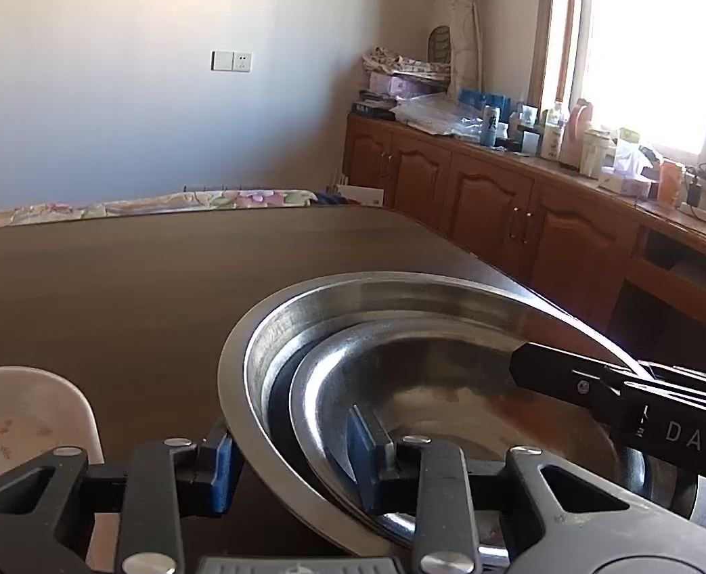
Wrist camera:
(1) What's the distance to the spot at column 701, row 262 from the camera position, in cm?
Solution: 98.9
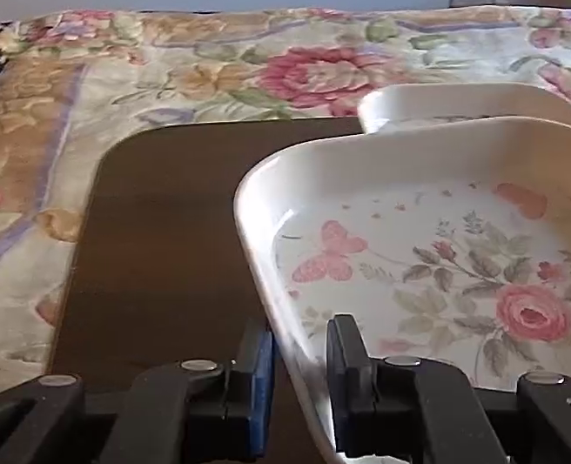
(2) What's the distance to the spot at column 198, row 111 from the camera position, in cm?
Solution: 93.4
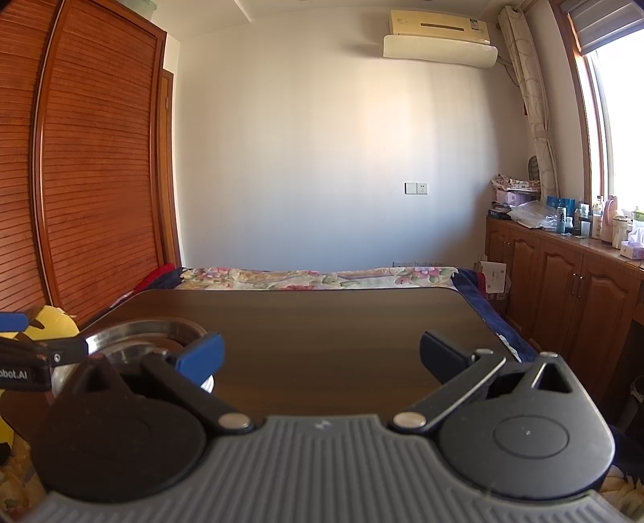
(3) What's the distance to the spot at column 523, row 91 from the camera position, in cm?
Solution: 144.1
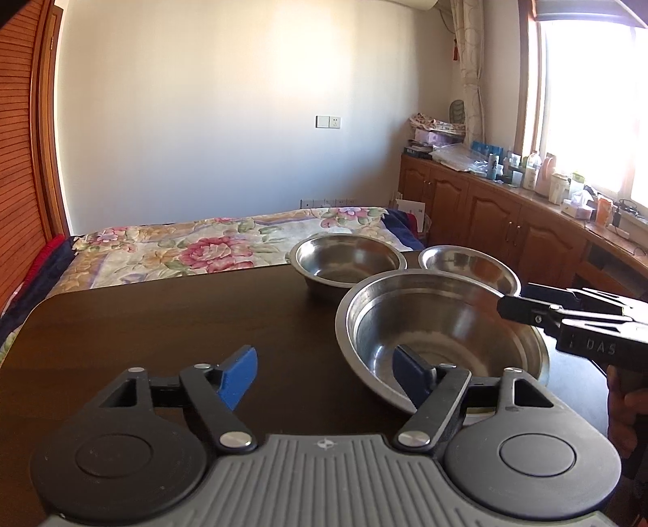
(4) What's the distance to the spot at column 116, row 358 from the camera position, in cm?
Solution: 21.9
